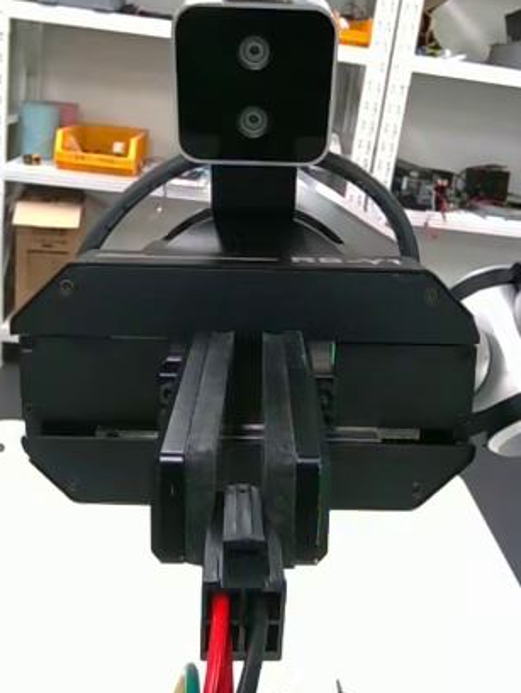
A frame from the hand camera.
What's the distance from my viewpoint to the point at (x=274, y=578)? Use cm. 10.5 cm
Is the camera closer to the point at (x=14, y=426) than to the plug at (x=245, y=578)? No
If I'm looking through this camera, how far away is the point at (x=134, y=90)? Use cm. 290.3 cm
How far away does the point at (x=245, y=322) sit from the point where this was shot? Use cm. 16.9 cm
